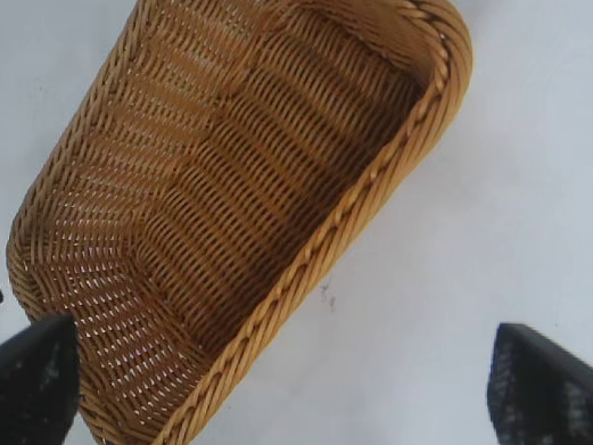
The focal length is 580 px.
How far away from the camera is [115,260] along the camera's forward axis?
1.278 ft

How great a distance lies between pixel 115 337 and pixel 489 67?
0.851 feet

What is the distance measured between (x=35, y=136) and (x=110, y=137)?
17.3cm

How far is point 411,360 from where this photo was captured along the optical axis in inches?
12.06

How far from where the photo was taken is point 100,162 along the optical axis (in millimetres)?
342

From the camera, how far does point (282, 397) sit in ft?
1.125

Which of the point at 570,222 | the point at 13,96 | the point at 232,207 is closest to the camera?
the point at 570,222

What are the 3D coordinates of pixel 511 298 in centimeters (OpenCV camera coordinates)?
(10.3, 3.7, 28.5)

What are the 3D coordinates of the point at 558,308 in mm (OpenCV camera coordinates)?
(121, 40, 275)

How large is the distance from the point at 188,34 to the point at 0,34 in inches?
10.59

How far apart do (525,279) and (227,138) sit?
0.193 meters

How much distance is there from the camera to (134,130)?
1.128ft

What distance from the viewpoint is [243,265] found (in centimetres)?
35.8

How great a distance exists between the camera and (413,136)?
22.8cm

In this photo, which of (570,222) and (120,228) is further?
(120,228)

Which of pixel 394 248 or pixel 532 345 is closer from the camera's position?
pixel 532 345

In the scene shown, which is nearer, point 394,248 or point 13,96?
point 394,248

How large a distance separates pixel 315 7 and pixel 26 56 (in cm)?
28.0

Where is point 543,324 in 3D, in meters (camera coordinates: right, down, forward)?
(0.115, 0.048, 0.278)

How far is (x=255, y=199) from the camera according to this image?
355 millimetres

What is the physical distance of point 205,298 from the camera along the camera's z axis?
371 mm

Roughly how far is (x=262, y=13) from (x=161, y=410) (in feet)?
0.764

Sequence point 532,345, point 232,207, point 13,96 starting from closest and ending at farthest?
1. point 532,345
2. point 232,207
3. point 13,96
